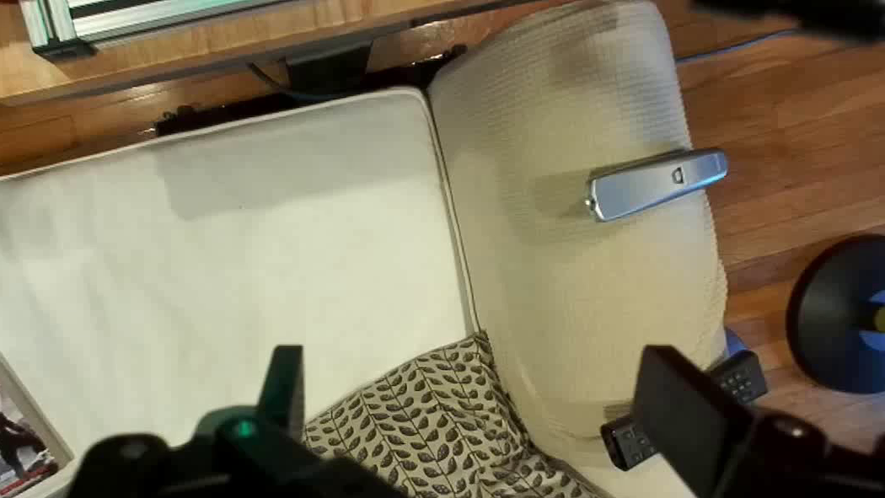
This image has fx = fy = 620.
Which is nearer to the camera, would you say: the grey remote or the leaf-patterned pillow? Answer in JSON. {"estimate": "grey remote"}
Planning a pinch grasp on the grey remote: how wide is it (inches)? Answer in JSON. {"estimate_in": 1.9}
